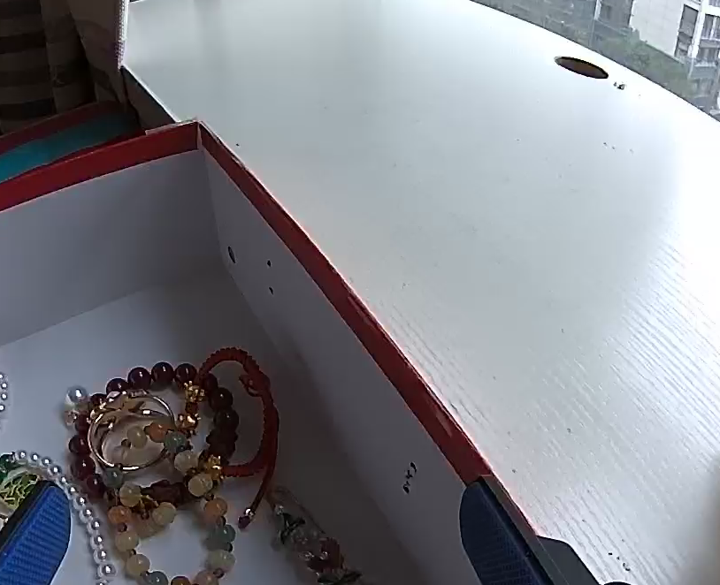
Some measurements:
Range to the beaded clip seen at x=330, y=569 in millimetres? Approx. 186 millimeters.
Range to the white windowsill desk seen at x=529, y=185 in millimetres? Approx. 284 millimeters.
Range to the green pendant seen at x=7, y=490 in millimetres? Approx. 195 millimeters.
